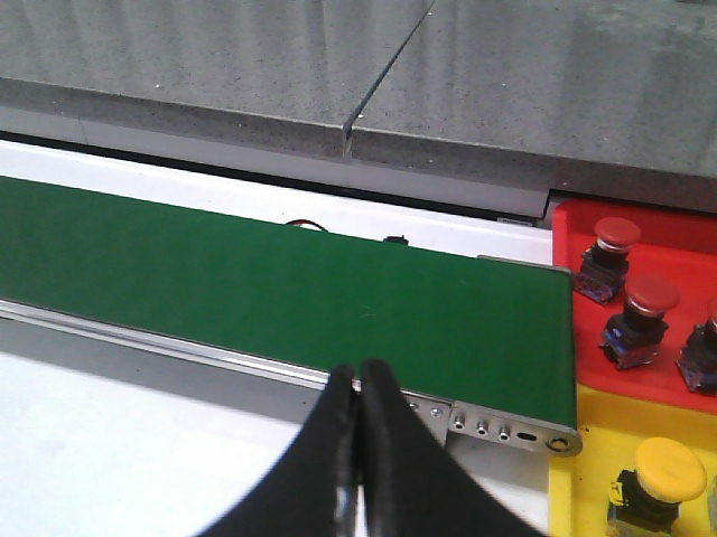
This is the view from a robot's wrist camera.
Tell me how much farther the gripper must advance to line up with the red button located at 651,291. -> 290 mm
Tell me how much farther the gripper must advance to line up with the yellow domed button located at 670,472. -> 153 mm
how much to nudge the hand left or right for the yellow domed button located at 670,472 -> Right: 173 mm
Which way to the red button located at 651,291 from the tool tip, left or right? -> Right
